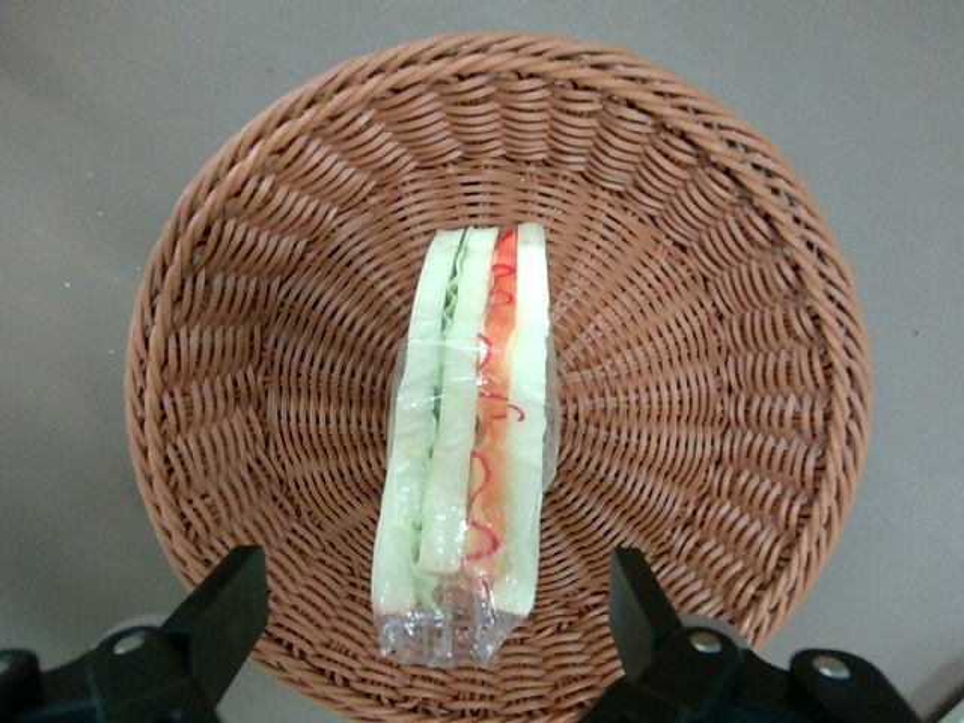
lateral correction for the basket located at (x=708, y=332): Right
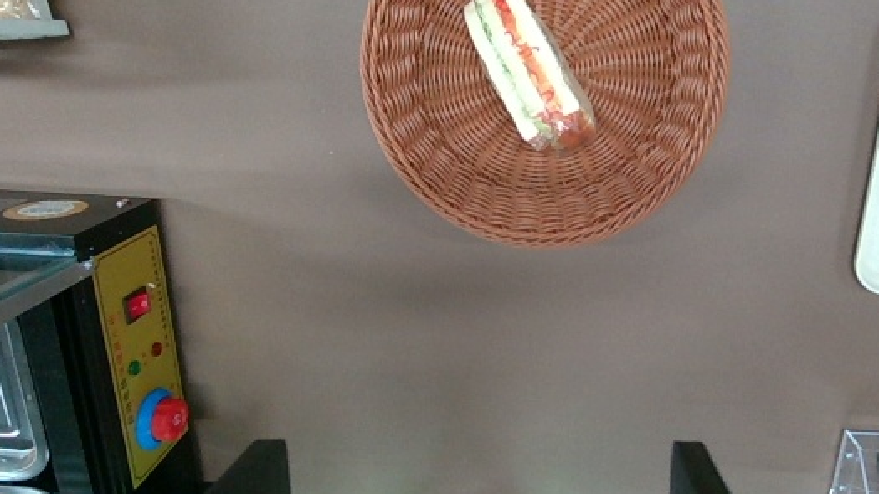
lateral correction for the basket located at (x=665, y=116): Right
